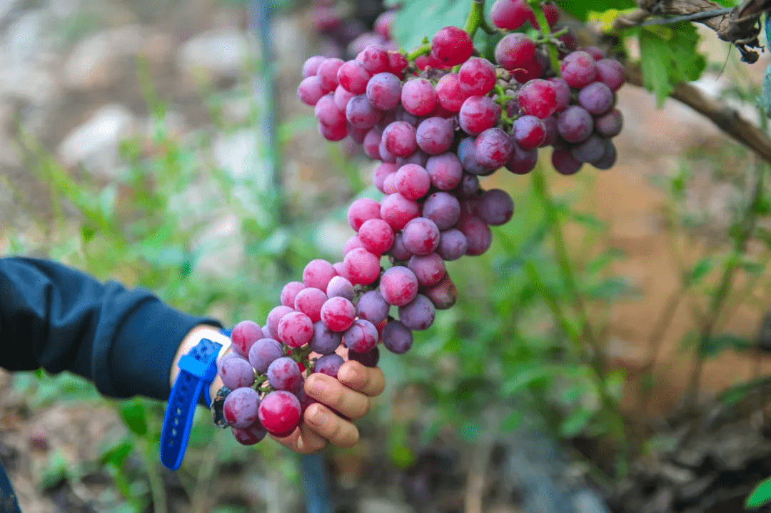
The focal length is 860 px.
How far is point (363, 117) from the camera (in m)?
0.445
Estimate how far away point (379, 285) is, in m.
0.448
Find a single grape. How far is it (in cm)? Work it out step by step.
Pixel: (279, 413)
Edge pixels: (276, 390), (283, 436)
Apparent span = sqrt((283 - 276)^2 + (436 - 390)^2) = 47 px
Actual span ≈ 2.2 cm
Depth = focal length * actual span / apparent span = 860 * 2.2 / 47 = 40.3 cm
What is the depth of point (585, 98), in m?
0.446
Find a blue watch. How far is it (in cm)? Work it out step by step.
Pixel: (189, 398)
Edge pixels: (164, 464), (212, 330)
Apparent span = sqrt((212 - 164)^2 + (464 - 330)^2) = 142 px
Actual span ≈ 7.9 cm
Depth = focal length * actual span / apparent span = 860 * 7.9 / 142 = 47.8 cm
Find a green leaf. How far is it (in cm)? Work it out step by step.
Pixel: (669, 58)
Edge pixels: (658, 106), (681, 23)
Apparent span = sqrt((681 - 658)^2 + (106 - 23)^2) = 86 px
Actual span ≈ 4.7 cm
Depth = focal length * actual span / apparent span = 860 * 4.7 / 86 = 47.0 cm
